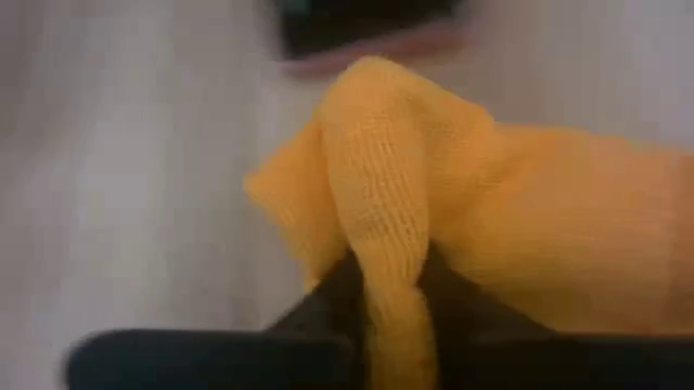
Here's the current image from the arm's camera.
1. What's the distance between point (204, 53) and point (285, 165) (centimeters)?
6.1 cm
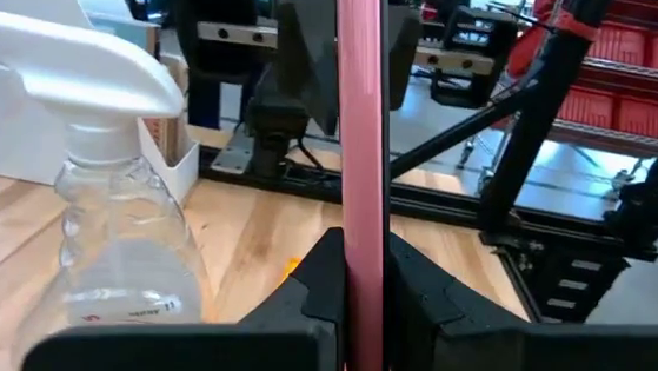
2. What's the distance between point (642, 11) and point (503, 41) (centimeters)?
282.4 cm
